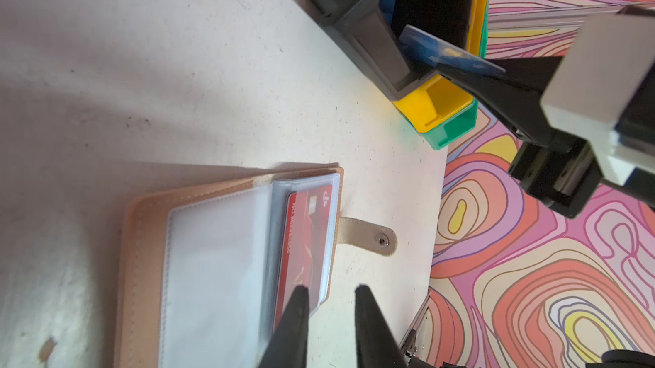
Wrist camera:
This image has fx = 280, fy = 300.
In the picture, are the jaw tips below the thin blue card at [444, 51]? Yes.
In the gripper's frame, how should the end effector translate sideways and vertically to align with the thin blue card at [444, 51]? 74 millimeters right, 58 millimeters up.
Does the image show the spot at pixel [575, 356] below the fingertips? Yes.
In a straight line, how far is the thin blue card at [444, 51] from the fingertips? About 153 millimeters.
